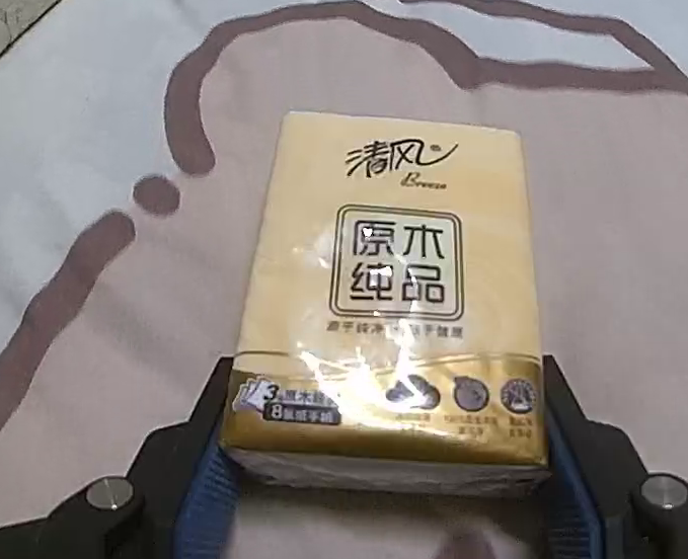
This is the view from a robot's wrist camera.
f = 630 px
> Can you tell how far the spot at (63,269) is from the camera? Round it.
0.14 m
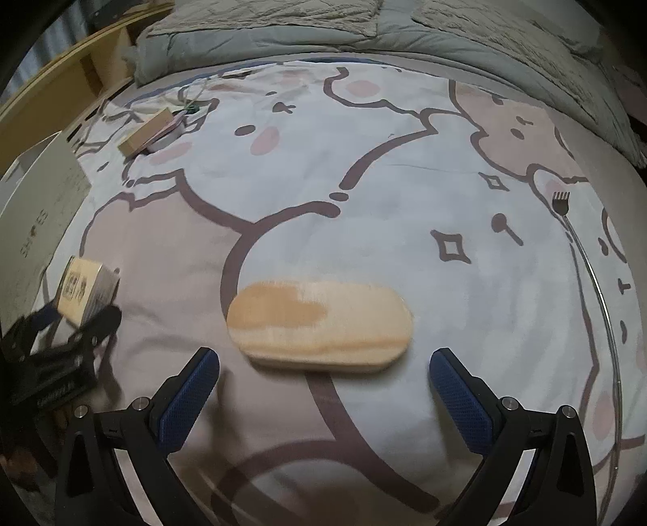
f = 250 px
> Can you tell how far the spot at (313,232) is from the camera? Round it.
0.16 m
